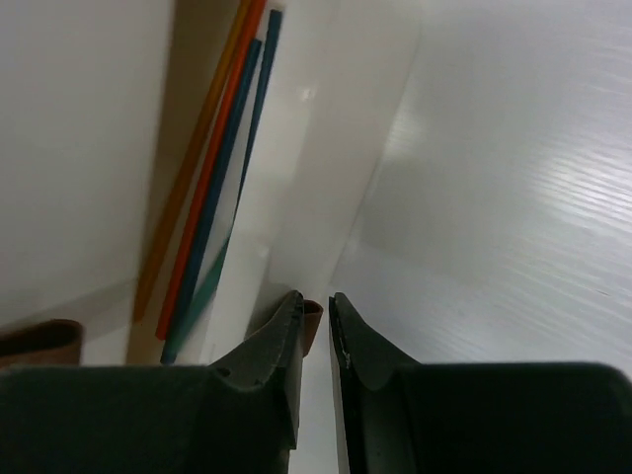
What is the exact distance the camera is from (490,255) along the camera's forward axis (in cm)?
15.5

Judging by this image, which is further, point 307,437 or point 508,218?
point 307,437

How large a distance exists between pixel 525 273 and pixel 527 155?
0.04 meters

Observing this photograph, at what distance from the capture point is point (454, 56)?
144mm

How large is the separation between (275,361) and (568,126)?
0.13 metres

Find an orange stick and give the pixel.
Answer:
[202,189]

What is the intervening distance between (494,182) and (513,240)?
0.079 feet

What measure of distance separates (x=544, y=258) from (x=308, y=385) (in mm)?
131

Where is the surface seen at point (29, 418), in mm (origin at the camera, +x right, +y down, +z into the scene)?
(-24, 15, 31)

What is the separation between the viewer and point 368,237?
0.571 ft

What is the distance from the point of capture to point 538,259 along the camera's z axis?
0.486ft

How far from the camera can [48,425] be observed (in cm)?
3.1

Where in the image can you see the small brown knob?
(313,314)

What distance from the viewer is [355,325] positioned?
4.18 inches

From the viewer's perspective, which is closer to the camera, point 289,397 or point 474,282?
point 289,397

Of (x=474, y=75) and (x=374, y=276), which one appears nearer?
(x=474, y=75)

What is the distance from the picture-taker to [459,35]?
0.464 ft

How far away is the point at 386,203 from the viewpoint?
0.548 feet

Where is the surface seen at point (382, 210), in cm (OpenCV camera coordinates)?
(2.7, -1.2, 16.8)
